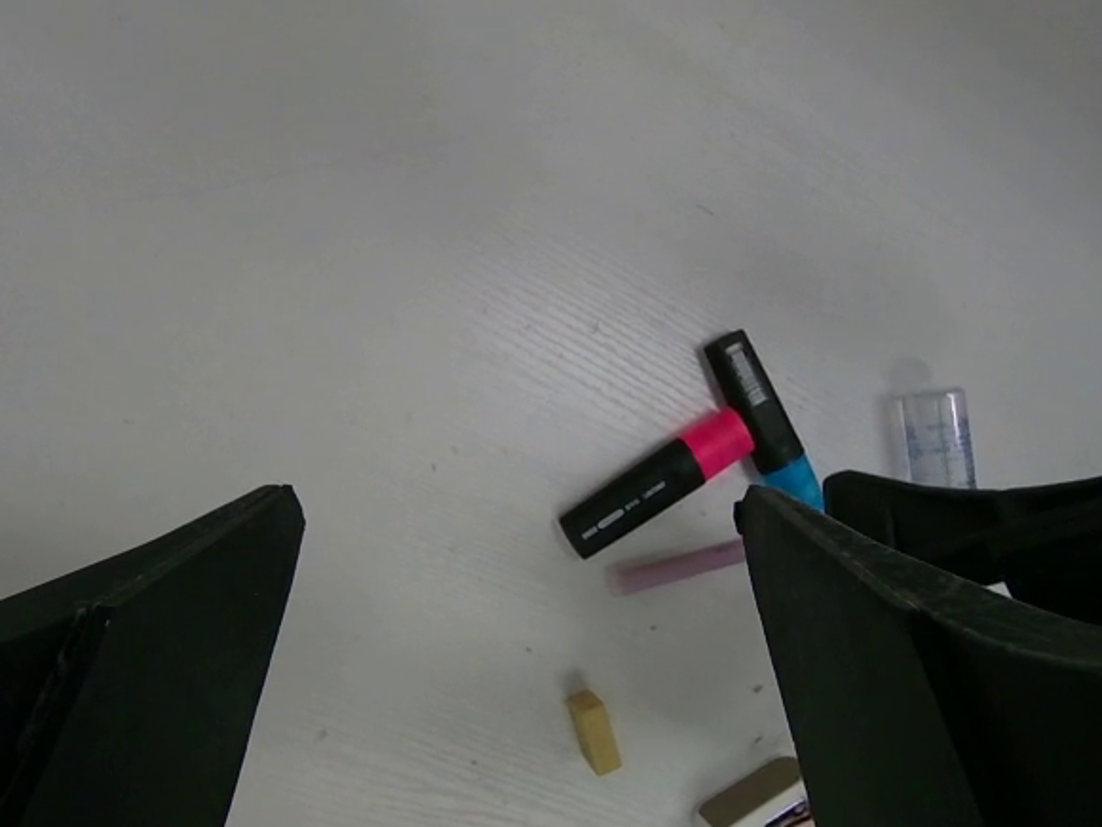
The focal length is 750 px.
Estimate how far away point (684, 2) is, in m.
0.386
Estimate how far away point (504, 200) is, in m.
0.356
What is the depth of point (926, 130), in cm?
42.8
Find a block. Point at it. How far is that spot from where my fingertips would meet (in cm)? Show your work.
Where the fingertips would meet: at (519, 502), depth ≈ 14.9 cm
Block: at (591, 723), depth ≈ 34.5 cm
Ahead = object depth - fingertip depth = 34.5 - 14.9 = 19.6 cm
Right of the fingertips ≈ 2.6 cm
Down from the fingertips ≈ 12.4 cm
Straight-line distance = √(ahead² + right² + down²) = √(19.6² + 2.6² + 12.4²) = 23.3 cm
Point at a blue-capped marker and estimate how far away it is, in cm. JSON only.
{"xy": [743, 383], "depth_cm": 37.7}
